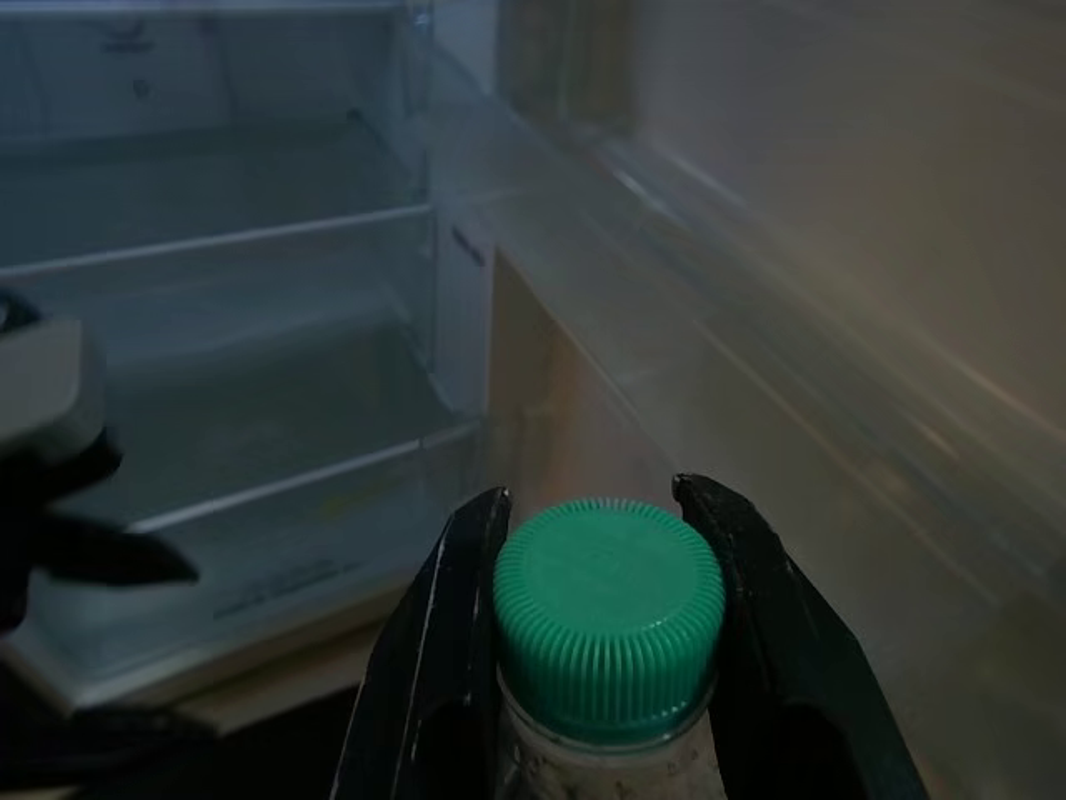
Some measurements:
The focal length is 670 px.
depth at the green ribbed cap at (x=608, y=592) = 7.4 centimetres
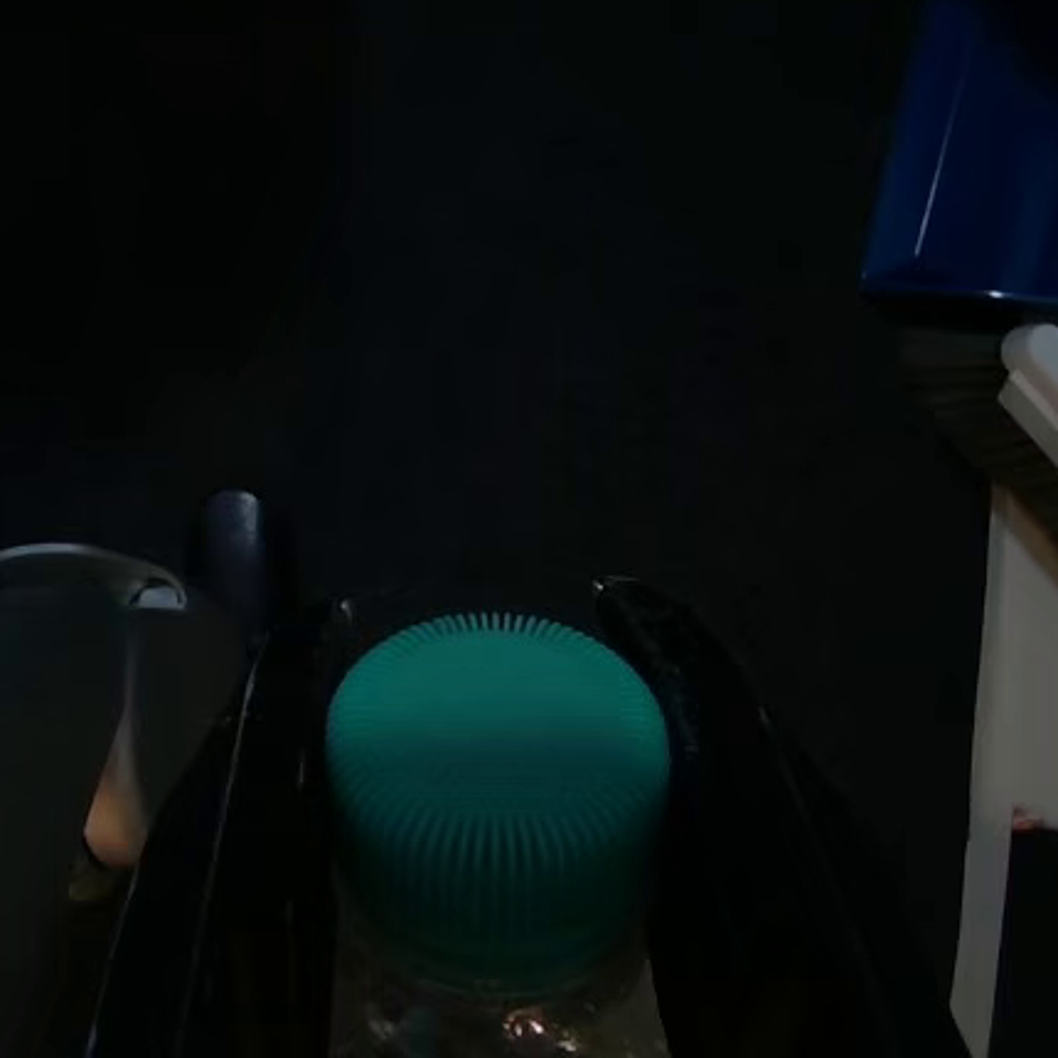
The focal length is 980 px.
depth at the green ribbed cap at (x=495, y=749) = 7.3 centimetres
